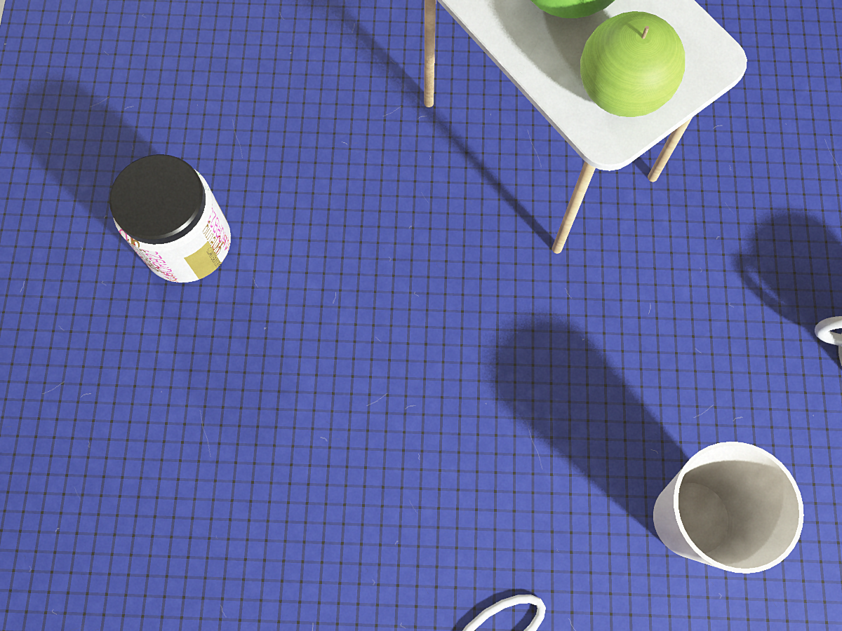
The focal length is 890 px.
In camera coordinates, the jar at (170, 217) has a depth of 712 mm.
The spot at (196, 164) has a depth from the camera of 839 mm.
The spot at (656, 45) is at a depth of 570 mm.
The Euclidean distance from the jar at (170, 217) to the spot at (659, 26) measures 395 mm.
